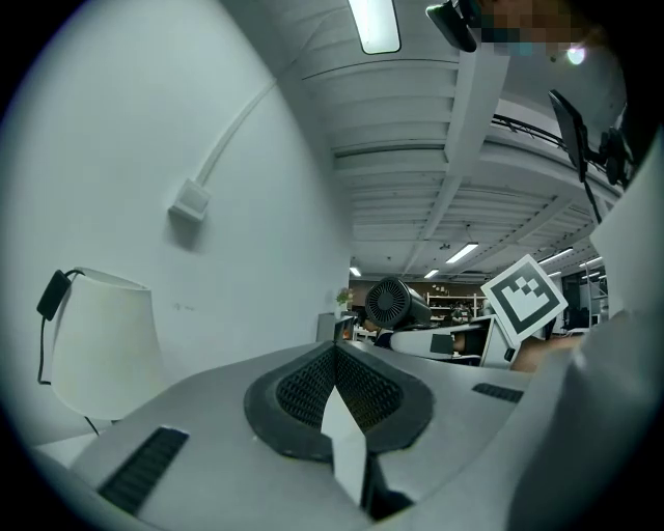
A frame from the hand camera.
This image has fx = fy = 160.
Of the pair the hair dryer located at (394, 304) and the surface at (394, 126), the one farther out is the surface at (394, 126).
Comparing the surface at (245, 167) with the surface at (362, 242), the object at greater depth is the surface at (362, 242).
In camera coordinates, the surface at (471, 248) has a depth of 233 cm.
